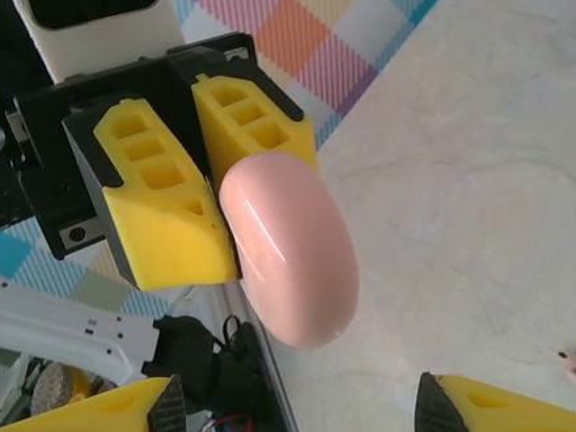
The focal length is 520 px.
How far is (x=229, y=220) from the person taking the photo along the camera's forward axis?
4.92 inches

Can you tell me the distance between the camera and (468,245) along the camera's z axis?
46.7 centimetres

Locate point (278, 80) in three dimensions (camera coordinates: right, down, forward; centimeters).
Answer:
(-1.4, -20.1, 75.9)

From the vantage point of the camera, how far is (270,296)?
11.8 centimetres

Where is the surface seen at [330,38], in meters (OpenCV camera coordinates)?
(0.063, -0.260, 0.749)

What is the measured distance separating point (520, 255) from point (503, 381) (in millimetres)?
103

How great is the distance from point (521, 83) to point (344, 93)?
33.0 cm

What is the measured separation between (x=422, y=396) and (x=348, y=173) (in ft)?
1.945

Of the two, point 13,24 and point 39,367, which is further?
point 39,367

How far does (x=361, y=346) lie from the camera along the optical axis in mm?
510

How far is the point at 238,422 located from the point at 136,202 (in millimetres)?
504

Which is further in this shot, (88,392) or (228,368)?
(88,392)

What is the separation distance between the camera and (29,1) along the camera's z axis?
0.480 ft

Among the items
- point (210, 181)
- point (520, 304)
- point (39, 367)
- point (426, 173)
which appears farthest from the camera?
point (39, 367)

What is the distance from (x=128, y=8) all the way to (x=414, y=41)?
605mm

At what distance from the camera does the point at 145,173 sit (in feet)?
0.462

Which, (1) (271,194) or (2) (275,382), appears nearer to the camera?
(1) (271,194)

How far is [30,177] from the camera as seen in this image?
178mm

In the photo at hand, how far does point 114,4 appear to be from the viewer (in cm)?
16.1

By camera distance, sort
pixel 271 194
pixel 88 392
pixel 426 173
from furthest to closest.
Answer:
pixel 88 392, pixel 426 173, pixel 271 194

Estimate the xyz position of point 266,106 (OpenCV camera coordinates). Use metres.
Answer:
(-0.007, -0.034, 0.162)

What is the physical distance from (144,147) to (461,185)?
1.375 feet

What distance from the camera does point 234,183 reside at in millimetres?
120
